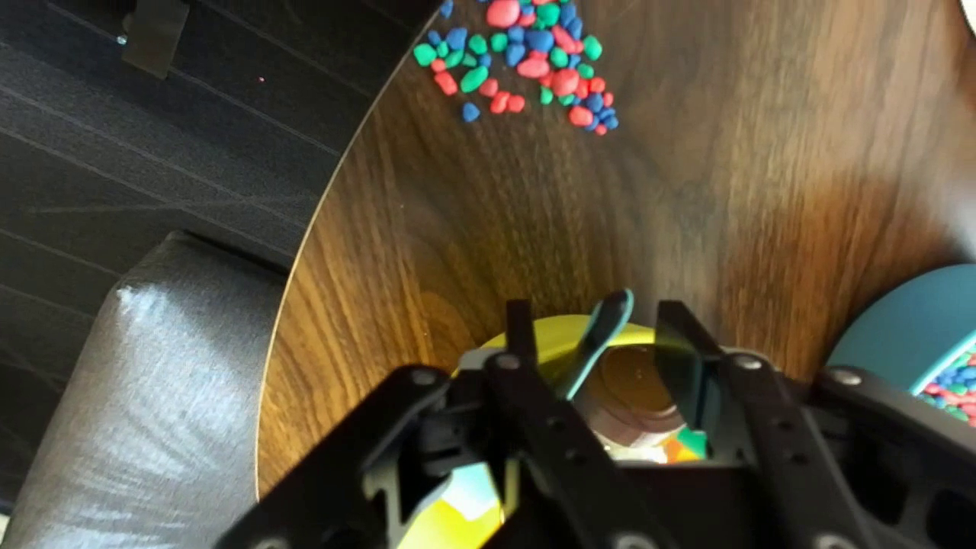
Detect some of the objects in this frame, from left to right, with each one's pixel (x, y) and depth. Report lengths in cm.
black leather chair: [150, 441], 94.4 cm
colorful pebble: [424, 54], 19.1 cm
colorful pebble: [456, 38], 19.0 cm
colorful pebble: [474, 78], 19.6 cm
colorful pebble: [515, 52], 19.5 cm
colorful pebble: [529, 68], 19.9 cm
colorful pebble: [543, 41], 19.6 cm
colorful pebble: [579, 116], 21.1 cm
colorful pebble: [592, 48], 20.2 cm

